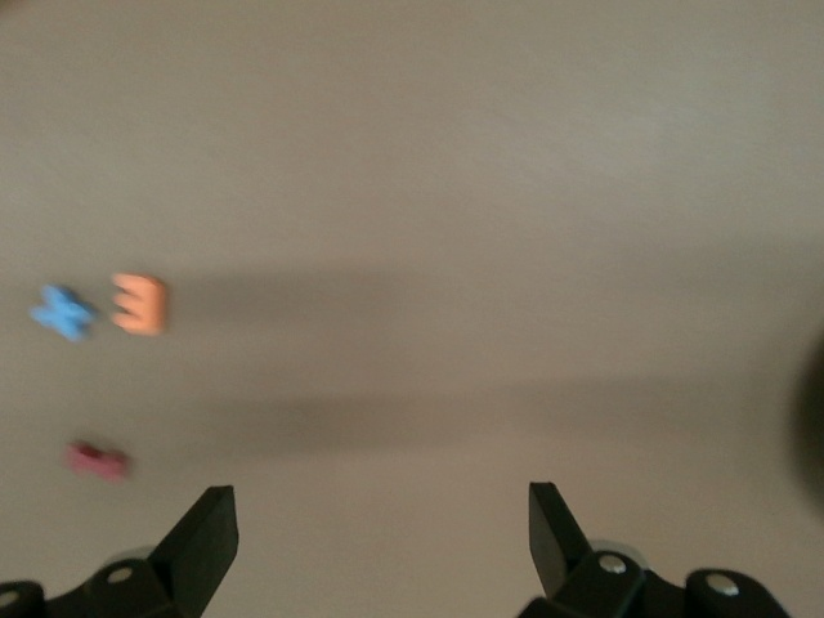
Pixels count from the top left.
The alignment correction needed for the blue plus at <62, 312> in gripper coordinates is 0.19 m left and 0.04 m up.
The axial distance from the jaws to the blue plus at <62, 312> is 0.13 m.
